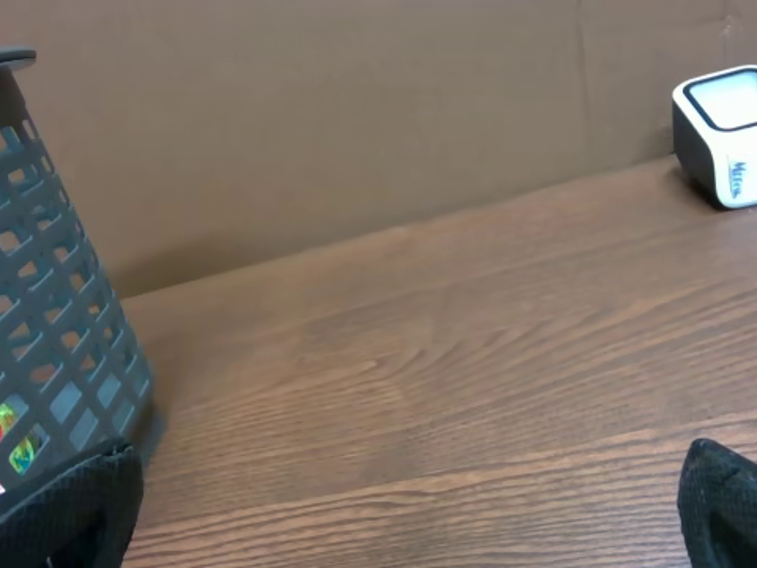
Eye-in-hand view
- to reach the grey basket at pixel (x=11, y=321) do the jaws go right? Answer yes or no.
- No.
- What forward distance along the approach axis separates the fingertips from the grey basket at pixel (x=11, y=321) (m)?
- 0.165 m.
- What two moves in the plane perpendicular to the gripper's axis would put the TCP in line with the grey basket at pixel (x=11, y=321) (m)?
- Left by 0.210 m, down by 0.065 m.
